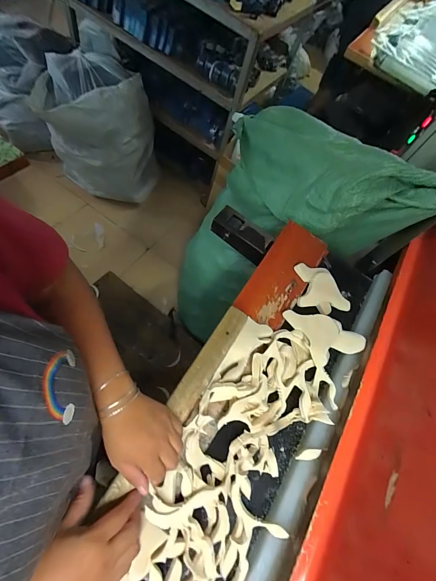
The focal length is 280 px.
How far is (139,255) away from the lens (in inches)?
68.40

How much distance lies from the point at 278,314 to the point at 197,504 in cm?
35.1

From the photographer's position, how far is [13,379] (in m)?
0.203

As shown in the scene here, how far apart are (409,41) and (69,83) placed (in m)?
1.523

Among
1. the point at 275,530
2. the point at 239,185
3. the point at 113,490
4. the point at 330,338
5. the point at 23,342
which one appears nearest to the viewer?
the point at 23,342

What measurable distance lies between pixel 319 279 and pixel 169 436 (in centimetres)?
43.5

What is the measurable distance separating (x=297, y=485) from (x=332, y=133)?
898 mm

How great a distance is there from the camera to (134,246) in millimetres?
1741

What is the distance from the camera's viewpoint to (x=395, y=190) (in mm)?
592

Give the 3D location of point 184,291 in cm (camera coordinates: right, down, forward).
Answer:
(-16.2, 0.3, 136.2)

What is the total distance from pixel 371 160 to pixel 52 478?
0.789 m

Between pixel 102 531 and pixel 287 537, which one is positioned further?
pixel 287 537

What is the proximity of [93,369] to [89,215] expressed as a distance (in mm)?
1590

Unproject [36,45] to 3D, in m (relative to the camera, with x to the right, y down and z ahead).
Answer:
(-0.813, -1.098, 1.290)

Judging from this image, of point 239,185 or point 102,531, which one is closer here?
point 102,531

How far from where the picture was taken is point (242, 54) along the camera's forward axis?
1.355m

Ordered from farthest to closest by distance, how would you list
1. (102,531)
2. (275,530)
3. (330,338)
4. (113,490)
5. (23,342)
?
1. (330,338)
2. (275,530)
3. (113,490)
4. (102,531)
5. (23,342)

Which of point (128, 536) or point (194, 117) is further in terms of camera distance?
point (194, 117)

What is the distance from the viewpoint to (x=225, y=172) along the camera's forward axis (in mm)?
1444

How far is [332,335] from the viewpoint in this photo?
557 millimetres

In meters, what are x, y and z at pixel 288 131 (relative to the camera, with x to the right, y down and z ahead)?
(0.210, -0.471, 0.849)

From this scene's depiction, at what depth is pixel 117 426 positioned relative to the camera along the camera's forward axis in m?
0.354

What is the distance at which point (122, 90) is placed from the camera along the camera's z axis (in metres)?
1.375
